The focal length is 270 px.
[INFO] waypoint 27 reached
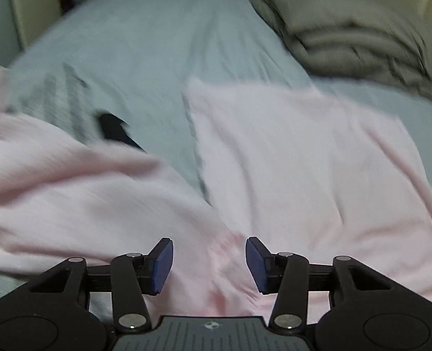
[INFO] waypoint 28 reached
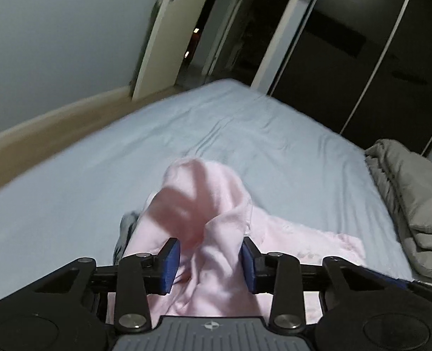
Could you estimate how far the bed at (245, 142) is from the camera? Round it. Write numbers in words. Eighty centimetres.
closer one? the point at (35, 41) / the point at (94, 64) The point at (35, 41).
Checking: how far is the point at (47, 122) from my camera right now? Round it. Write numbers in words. One hundred twenty-five centimetres.
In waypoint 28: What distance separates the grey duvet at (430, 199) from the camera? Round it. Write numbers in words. Seventy centimetres.
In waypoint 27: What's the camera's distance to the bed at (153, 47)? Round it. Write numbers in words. Sixty-four centimetres.
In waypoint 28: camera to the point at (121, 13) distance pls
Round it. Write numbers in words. One hundred thirty centimetres.
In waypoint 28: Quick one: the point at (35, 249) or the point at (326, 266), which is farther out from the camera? The point at (35, 249).
